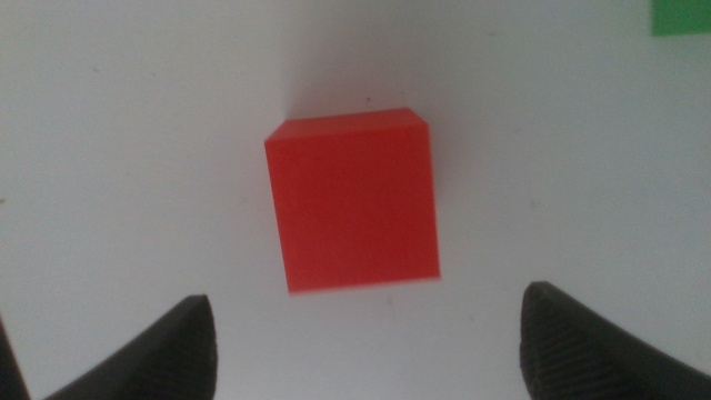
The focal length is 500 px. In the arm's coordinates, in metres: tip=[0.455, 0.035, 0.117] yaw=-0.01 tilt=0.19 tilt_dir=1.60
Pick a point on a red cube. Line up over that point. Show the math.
Red cube: pixel (354, 200)
Going straight down, the gripper lands at: (373, 278)
Gap right in the image ~ -0.005 m
Gap up in the image ~ 0.024 m
Image right, in the arm's axes = (cos(yaw), sin(yaw)) = (cos(-0.01), sin(-0.01)) = (1.000, -0.010)
Image up, in the arm's axes = (-sin(yaw), cos(yaw)) = (0.010, 1.000)
Move = gap right * image right + gap up * image up = -0.005 * (1.000, -0.010) + 0.024 * (0.010, 1.000) = (-0.005, 0.024) m
New position = tip + move = (0.455, 0.035) + (-0.005, 0.024) = (0.450, 0.059) m
Distance to move = sqrt((-0.005)**2 + 0.024**2) = 0.025 m
Lined up before the move (within 0.02 m)? 0.025 >= 0.02, so no
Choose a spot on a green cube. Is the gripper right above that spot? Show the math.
Green cube: pixel (679, 17)
Going straight down, the gripper lands at: (373, 278)
Gap right in the image ~ 0.113 m
Gap up in the image ~ 0.076 m
Image right, in the arm's axes = (cos(yaw), sin(yaw)) = (cos(-0.01), sin(-0.01)) = (1.000, -0.010)
Image up, in the arm's axes = (-sin(yaw), cos(yaw)) = (0.010, 1.000)
Move = gap right * image right + gap up * image up = 0.113 * (1.000, -0.010) + 0.076 * (0.010, 1.000) = (0.114, 0.075) m
New position = tip + move = (0.455, 0.035) + (0.114, 0.075) = (0.569, 0.110) m
Distance to move = sqrt(0.114**2 + 0.075**2) = 0.136 m
Lined up (within 0.02 m)? 0.136 >= 0.02, so no
